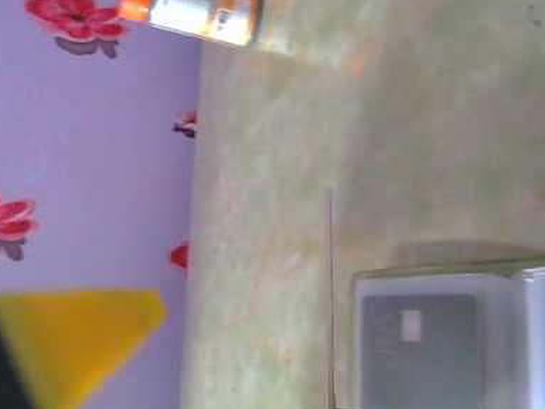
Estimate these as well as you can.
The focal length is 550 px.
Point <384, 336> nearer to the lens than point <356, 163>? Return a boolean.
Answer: true
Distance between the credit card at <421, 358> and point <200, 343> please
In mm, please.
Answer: ~385 mm
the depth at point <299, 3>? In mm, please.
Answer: ~390 mm
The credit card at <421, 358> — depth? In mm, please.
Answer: ~186 mm
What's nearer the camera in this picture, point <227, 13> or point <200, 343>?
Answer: point <227, 13>
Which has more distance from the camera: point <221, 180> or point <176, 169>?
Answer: point <176, 169>
